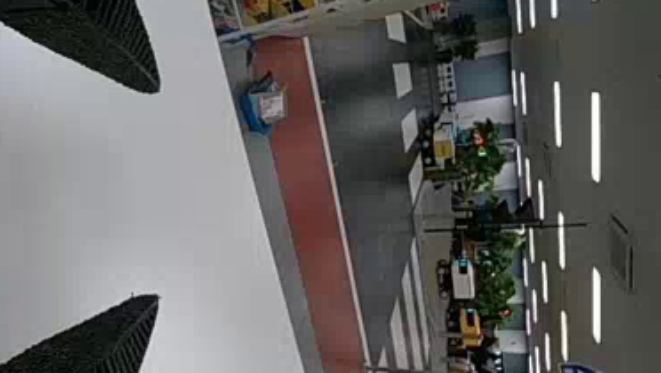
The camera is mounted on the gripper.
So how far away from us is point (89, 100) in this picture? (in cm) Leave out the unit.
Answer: 27.0
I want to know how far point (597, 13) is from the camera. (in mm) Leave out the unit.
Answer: 5010
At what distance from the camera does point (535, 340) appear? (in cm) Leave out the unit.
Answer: 912.8
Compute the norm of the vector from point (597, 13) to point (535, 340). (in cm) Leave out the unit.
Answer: 727.4
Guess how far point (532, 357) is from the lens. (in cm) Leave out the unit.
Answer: 913.1
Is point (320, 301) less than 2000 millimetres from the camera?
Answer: no
